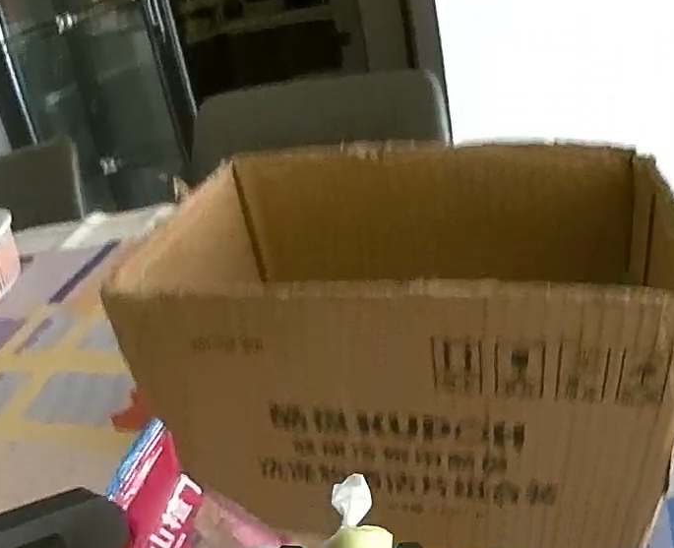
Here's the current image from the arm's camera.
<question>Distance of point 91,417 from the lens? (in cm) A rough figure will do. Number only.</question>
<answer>41</answer>
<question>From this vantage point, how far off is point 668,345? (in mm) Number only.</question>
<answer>171</answer>
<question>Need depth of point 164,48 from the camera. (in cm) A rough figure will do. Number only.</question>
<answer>159</answer>
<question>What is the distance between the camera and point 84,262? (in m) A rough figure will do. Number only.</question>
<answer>0.69</answer>
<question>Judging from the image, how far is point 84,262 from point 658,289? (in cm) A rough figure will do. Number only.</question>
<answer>63</answer>
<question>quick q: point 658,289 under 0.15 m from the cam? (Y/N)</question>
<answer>N</answer>
